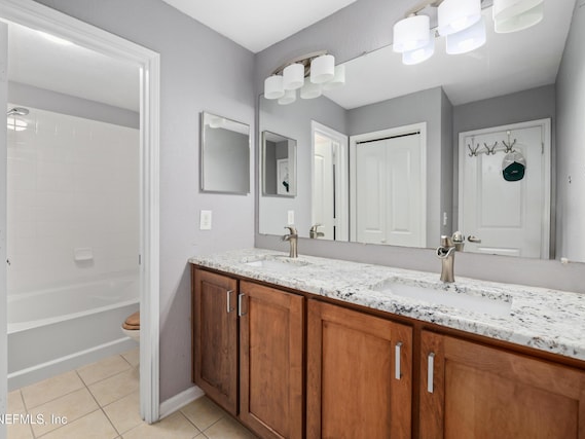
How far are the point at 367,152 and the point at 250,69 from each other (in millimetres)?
1146

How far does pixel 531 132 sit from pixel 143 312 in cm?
203

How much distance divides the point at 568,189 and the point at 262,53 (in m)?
1.92

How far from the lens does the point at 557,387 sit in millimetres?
687

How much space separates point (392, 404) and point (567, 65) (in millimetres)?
1401

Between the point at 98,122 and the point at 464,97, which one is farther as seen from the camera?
the point at 98,122

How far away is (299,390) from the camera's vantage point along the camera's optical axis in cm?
117

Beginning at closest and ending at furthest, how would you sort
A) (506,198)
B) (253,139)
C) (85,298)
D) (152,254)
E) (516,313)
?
(516,313)
(506,198)
(152,254)
(253,139)
(85,298)

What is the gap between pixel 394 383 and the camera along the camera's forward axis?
920mm

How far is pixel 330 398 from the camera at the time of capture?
1092mm

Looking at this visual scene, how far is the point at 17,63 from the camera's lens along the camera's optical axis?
2.06 metres

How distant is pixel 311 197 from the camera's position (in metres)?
1.84

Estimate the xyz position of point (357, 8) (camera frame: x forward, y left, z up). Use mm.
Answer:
(1608, -356, 1169)

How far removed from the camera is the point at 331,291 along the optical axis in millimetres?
1060

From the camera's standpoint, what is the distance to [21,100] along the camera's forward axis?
2.37 metres

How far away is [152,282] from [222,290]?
406 mm

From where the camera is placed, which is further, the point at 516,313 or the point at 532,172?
the point at 532,172

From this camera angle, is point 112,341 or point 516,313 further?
point 112,341

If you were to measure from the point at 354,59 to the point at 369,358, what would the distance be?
4.97 feet

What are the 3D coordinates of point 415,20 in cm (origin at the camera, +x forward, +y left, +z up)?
(133, -56, 91)

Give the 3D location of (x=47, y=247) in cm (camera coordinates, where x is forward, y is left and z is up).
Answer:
(250, 219, -25)

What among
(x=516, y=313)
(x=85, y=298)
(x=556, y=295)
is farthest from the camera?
(x=85, y=298)

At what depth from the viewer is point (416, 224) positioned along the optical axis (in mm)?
1445
